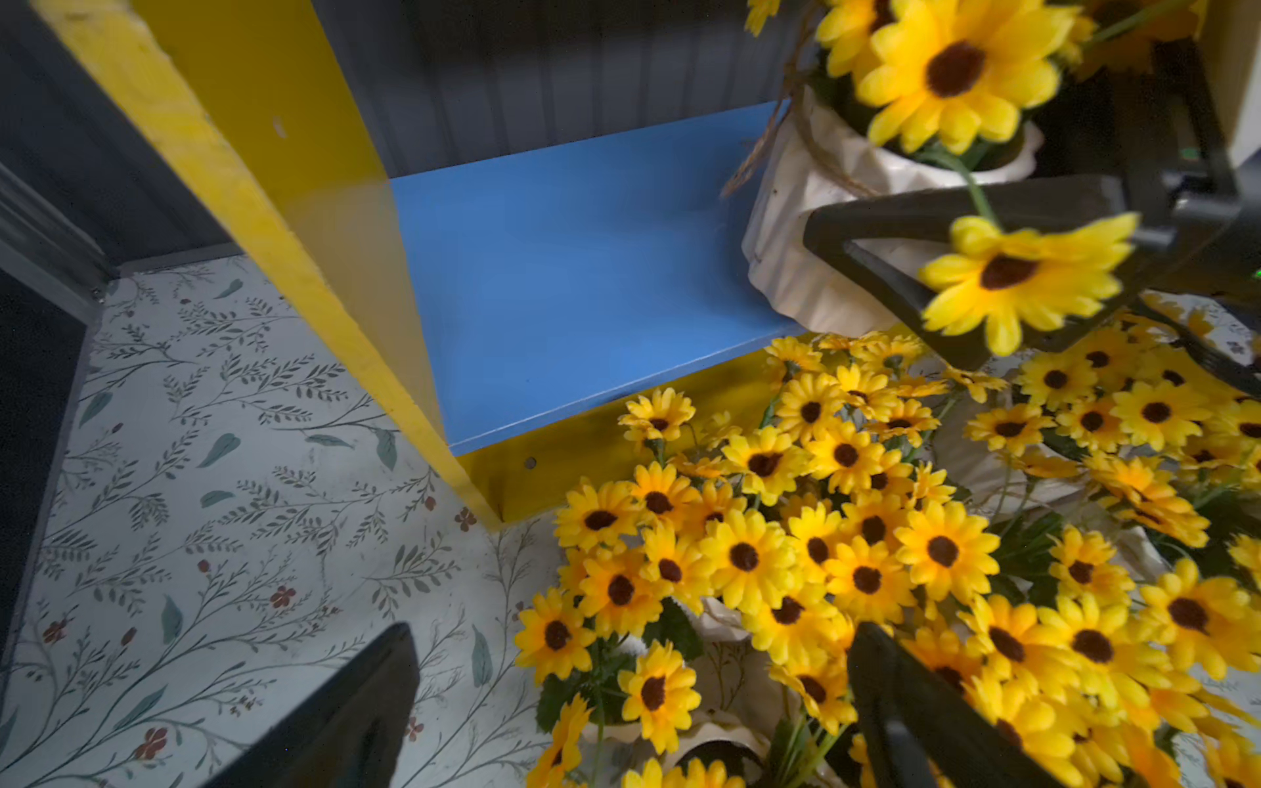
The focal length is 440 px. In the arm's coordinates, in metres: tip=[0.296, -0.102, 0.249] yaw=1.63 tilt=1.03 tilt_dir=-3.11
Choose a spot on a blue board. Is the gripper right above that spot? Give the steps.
Blue board: pixel (575, 261)
Where the gripper would land: (617, 667)
Error right in the picture ≈ -0.029 m
Error up in the picture ≈ 0.205 m
Picture right, in the arm's axes = (cos(yaw), sin(yaw)) = (cos(1.63), sin(1.63)) = (-0.059, 0.998)
Picture up, in the arm's axes = (-sin(yaw), cos(yaw)) = (-0.998, -0.059)
Move = error right · picture right + error up · picture up = -0.029 · (-0.059, 0.998) + 0.205 · (-0.998, -0.059) = (-0.203, -0.041) m
Target = tip + move = (0.296, -0.102) + (-0.203, -0.041) = (0.093, -0.143) m
Distance to move = √((-0.203)² + (-0.041)²) = 0.207 m
Lined up (within 0.02 m)? 0.207 ≥ 0.02, so no
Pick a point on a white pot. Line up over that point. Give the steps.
White pot: pixel (798, 283)
Where the gripper would land: (617, 667)
Error right in the picture ≈ 0.082 m
Error up in the picture ≈ 0.143 m
Picture right, in the arm's axes = (cos(yaw), sin(yaw)) = (cos(1.63), sin(1.63)) = (-0.059, 0.998)
Picture up, in the arm's axes = (-sin(yaw), cos(yaw)) = (-0.998, -0.059)
Move = error right · picture right + error up · picture up = 0.082 · (-0.059, 0.998) + 0.143 · (-0.998, -0.059) = (-0.148, 0.073) m
Target = tip + move = (0.296, -0.102) + (-0.148, 0.073) = (0.148, -0.029) m
Distance to move = √((-0.148)² + 0.073²) = 0.165 m
Lined up before moving (within 0.02 m)? 0.165 ≥ 0.02, so no
